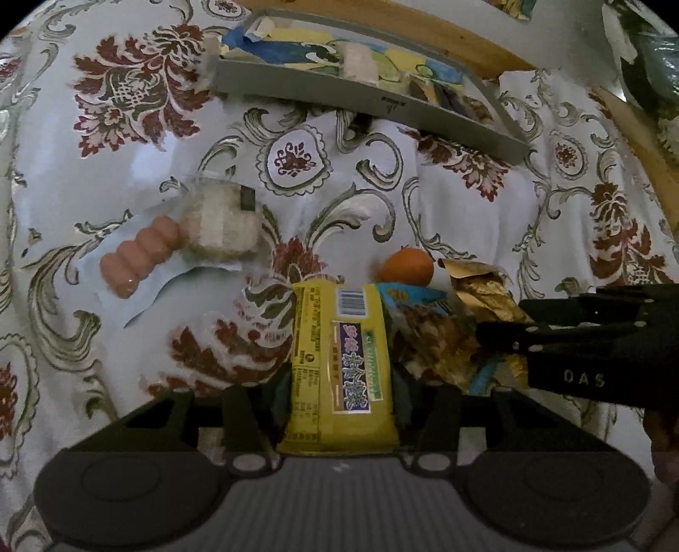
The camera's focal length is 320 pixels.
Input: From where this photo was taken, how far away is the point at (76, 344) (inches)? Number only.
Output: 4.9
Input: What depth would a depth sensor at the camera report for the point at (581, 191) (inches)? Number only.
Output: 11.5
Input: Looking at this photo, is the point at (80, 308) farther from the camera than the point at (240, 94)? Answer yes or no.
Output: no
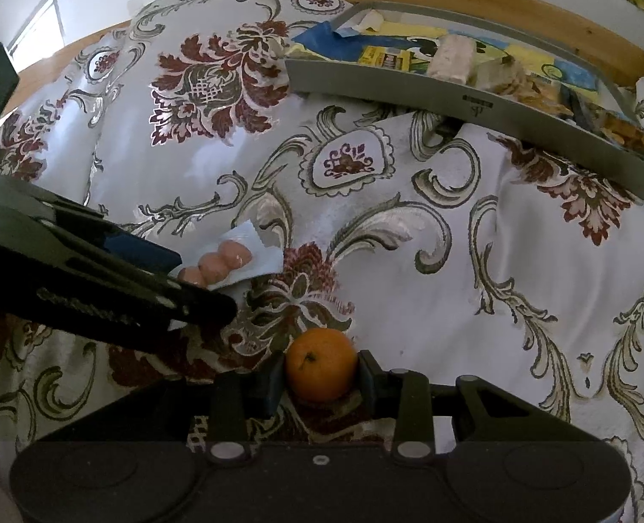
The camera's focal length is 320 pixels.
Input: From where this photo was taken, how far away is the point at (461, 173) (inches)? Number only.
Output: 7.6
Input: What depth would a depth sensor at the camera report for the point at (226, 94) (inches)? Number only.
Output: 10.5
Input: Looking at this photo, is the point at (472, 220) farther from the camera than the point at (99, 470)? Answer yes or no.
Output: yes
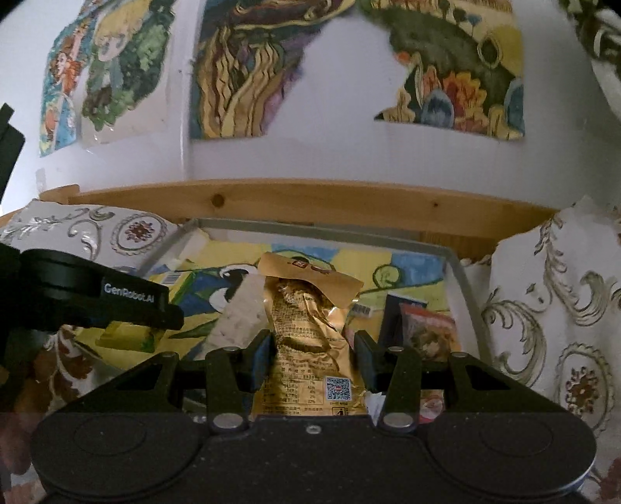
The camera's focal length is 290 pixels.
Input: From where this photo was taken, how far away is the point at (212, 117) (inches)? Number only.
Output: 15.5
Input: What depth would a depth sensor at the camera report for the point at (484, 232) (inches)? Number only.
Output: 12.8
